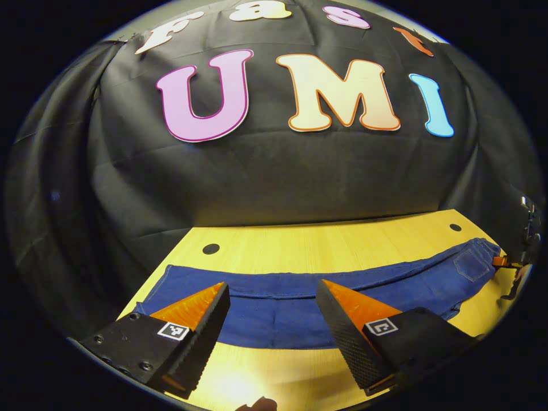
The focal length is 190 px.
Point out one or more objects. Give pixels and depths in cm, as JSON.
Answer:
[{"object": "wooden table", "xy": [306, 240], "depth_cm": 51.8}, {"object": "jeans", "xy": [306, 297], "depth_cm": 30.2}]

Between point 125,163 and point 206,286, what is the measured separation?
0.572 m

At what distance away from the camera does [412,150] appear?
1.487ft

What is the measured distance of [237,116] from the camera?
424mm

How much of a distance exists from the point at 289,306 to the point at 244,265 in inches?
7.24

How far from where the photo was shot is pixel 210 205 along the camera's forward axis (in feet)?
1.910

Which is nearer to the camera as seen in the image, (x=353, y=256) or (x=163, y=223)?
(x=353, y=256)

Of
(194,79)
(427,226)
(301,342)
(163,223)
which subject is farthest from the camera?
(163,223)

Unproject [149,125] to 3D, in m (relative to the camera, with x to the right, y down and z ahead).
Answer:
(-0.406, -0.302, 0.442)

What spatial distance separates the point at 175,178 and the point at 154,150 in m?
0.135

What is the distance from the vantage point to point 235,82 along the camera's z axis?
0.377 meters

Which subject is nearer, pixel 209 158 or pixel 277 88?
pixel 277 88

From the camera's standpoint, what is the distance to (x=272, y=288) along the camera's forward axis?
33.8cm

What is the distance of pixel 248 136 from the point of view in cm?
45.4

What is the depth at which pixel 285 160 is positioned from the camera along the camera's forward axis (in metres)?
0.486

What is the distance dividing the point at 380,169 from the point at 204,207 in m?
0.594

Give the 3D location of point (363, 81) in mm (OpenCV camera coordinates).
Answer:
(259, -409, 365)

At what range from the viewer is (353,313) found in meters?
0.084
